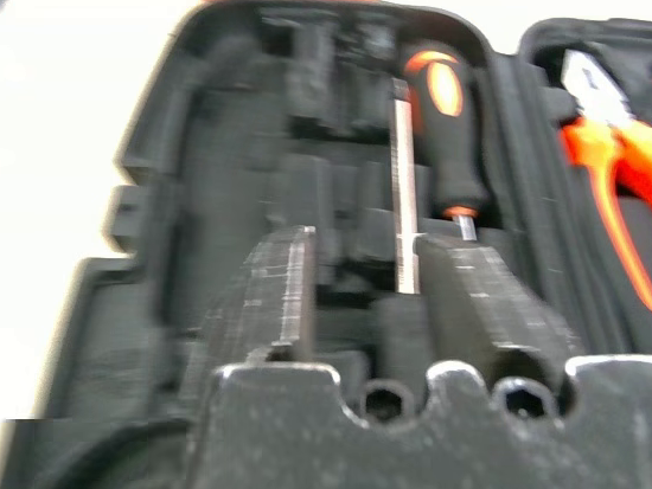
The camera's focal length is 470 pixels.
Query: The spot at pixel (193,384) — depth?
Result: 6.5 centimeters
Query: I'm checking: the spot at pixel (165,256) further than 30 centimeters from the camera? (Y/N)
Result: N
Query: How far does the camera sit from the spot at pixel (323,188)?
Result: 15.8 centimeters
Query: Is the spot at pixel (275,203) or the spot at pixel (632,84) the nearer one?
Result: The spot at pixel (275,203)
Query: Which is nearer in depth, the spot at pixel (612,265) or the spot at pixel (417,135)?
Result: The spot at pixel (612,265)
